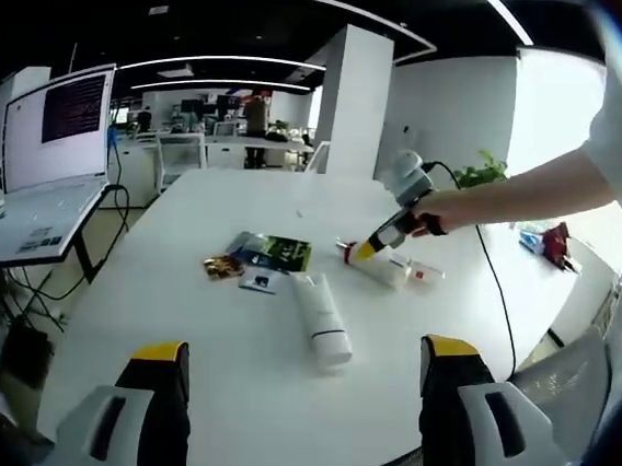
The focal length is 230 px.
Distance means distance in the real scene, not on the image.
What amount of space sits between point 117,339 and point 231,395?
170 millimetres

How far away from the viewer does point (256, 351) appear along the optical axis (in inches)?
9.71

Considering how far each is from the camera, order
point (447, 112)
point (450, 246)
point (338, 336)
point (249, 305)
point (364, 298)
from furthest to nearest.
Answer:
point (447, 112), point (450, 246), point (364, 298), point (249, 305), point (338, 336)

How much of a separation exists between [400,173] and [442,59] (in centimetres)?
357.8

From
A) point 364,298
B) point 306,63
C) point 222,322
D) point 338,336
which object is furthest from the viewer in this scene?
point 306,63

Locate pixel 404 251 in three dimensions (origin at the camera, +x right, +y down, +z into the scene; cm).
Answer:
(23.3, 4.4, 54.3)

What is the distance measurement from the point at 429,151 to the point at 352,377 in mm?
3337

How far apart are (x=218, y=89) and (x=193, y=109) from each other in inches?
44.28

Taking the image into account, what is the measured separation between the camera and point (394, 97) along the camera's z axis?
3356 millimetres

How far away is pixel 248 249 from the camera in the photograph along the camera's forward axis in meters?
0.444

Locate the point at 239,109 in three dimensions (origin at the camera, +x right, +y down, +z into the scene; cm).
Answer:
(-152.2, -265.2, 431.1)

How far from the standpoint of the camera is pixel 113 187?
324mm

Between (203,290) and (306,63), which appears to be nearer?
(203,290)

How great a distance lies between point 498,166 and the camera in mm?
827

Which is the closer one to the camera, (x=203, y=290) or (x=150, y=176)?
(x=203, y=290)

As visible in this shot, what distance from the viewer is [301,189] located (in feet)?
2.942

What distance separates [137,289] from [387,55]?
3.535 m

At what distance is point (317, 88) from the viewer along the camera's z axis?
538.3 centimetres

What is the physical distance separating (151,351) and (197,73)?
7.018m

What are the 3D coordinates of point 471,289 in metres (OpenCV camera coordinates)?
(0.362, 0.125, 0.420)

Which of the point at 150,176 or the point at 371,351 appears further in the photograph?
the point at 150,176

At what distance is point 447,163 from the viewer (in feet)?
8.419

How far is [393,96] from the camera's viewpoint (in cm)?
337.4
